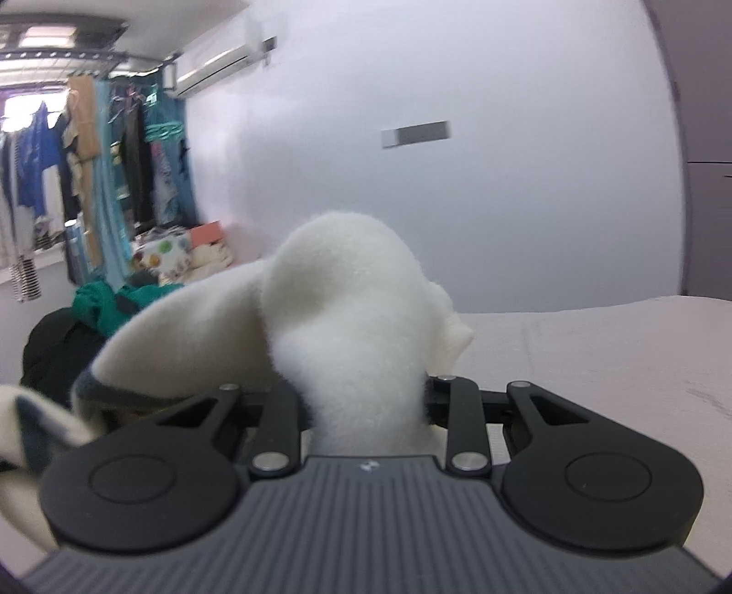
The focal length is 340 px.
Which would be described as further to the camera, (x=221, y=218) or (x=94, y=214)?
(x=221, y=218)

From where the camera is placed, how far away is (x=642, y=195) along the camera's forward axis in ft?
3.948

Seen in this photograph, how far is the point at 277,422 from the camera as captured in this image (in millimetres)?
71

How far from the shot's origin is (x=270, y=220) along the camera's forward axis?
2020 millimetres

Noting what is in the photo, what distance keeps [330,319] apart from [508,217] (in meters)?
1.580

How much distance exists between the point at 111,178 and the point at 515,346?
1.915 meters

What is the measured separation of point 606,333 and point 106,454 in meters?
0.697

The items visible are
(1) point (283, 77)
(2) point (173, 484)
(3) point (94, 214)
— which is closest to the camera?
(2) point (173, 484)

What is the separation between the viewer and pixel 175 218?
1.956 metres

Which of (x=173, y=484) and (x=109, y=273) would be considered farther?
(x=109, y=273)

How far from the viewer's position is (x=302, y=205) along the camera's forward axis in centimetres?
190.6

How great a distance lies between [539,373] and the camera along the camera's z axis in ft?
1.575

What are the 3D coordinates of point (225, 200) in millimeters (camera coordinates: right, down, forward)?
(-1003, -580, 2108)

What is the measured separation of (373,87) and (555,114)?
0.915 m

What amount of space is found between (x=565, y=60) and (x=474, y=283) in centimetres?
122.7

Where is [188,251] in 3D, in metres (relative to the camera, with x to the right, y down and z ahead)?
(-1.010, -0.187, 1.656)

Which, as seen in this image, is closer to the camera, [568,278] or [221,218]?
[568,278]

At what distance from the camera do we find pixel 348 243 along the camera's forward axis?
125 mm

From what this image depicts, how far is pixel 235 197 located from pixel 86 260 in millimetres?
1064

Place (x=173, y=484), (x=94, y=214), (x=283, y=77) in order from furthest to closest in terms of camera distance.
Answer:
(x=283, y=77) → (x=94, y=214) → (x=173, y=484)

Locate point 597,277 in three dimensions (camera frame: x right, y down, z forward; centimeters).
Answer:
(108.6, -4.3, 141.0)

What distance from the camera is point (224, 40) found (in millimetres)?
1582

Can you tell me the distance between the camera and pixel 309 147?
178.0 cm
